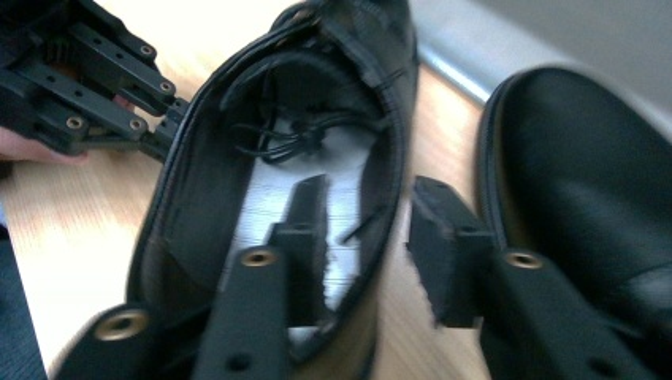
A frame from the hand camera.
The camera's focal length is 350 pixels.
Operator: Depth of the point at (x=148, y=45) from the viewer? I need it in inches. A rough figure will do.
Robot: Maybe 7 in.
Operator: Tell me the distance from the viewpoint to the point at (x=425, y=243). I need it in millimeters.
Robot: I'd say 89 mm.
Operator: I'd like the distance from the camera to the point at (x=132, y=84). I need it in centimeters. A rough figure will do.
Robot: Maybe 18 cm.
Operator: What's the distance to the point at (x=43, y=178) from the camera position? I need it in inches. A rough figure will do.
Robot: Maybe 9 in.
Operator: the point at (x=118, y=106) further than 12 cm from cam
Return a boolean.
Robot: true
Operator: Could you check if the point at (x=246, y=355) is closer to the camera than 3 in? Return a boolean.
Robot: true
